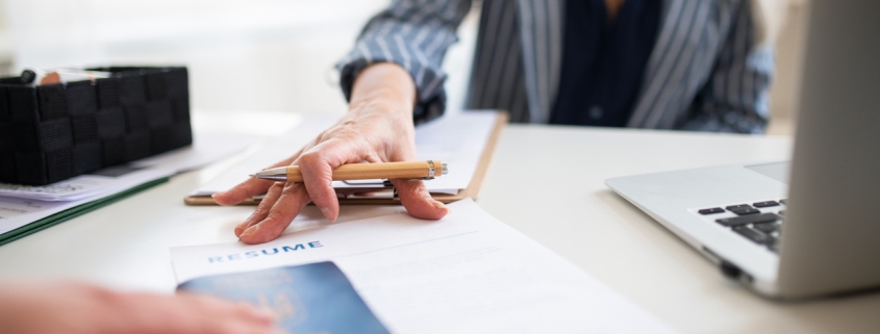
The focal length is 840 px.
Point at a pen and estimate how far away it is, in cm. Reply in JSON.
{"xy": [363, 171], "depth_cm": 55.5}
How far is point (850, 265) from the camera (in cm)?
43.2
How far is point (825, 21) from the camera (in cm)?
39.4
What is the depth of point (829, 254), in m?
0.426
